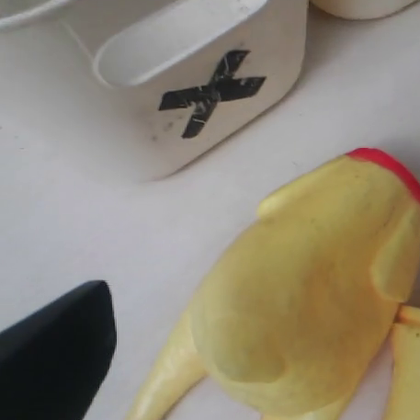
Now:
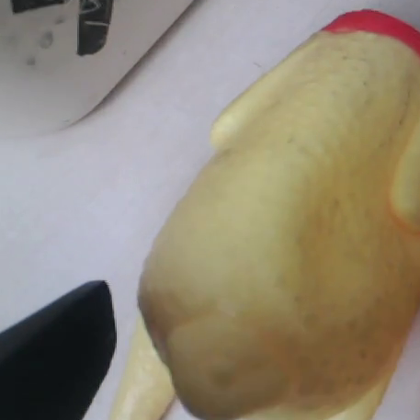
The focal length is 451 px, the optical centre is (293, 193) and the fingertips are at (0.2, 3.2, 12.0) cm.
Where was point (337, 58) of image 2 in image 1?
[352, 175]
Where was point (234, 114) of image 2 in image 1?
[278, 197]
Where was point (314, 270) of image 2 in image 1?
[311, 304]
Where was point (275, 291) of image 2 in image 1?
[284, 309]
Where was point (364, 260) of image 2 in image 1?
[344, 307]
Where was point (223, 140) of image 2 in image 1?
[267, 212]
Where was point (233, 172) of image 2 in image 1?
[273, 233]
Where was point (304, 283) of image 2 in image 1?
[304, 309]
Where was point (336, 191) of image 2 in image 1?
[335, 258]
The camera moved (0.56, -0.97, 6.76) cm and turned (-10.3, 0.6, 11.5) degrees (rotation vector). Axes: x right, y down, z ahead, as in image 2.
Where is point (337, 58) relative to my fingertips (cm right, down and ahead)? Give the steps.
Same point in image 1: (352, 175)
Lens distortion: small
Corrected for the turn = (352, 175) rotated by (10.3, -0.6, -11.5) degrees = (336, 82)
Disparity in y = 82 - 58 = 24 px
Pixels from centre = 82 - 193 = -111 px
Depth = (focal length × move down - pixels from centre × move ahead) / disparity = (451 × (-0.97) - (-111) × 6.76) / 24 = (-437.47 - (-750.36)) / 24 = 312.89 / 24 = 13.0 cm
Right of the camera = (x - centre x) × depth / focal length = (337 - 293) × 13.0 / 451 = 1.3 cm
Down from the camera = (y - centre y) × depth / focal length = (58 - 193) × 13.0 / 451 = -3.9 cm
From the fingertips = (right, down, depth) - fingertips = (1.3, -3.9, 13.0) - (0.2, 3.2, 12.0) = (1.1, -7.1, 1.0) cm
Would the fingertips close on that exact spot? no
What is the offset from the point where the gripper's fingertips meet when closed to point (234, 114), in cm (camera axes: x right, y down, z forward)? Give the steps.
Same point in image 1: (278, 197)
Lens distortion: small
Corrected for the turn = (278, 197) rotated by (10.3, -0.6, -11.5) degrees = (266, 119)
Disparity in x = 266 - 234 = 32 px
Pixels from centre = 266 - 293 = -27 px
Depth = (focal length × move right - pixels from centre × move ahead) / disparity = (451 × 0.56 - (-27) × 6.76) / 32 = (252.56 - (-182.52)) / 32 = 435.08 / 32 = 13.6 cm
Right of the camera = (x - centre x) × depth / focal length = (234 - 293) × 13.6 / 451 = -1.8 cm
Down from the camera = (y - centre y) × depth / focal length = (114 - 193) × 13.6 / 451 = -2.4 cm
From the fingertips = (right, down, depth) - fingertips = (-1.8, -2.4, 13.6) - (0.2, 3.2, 12.0) = (-2.0, -5.6, 1.6) cm
Would the fingertips close on that exact spot? no
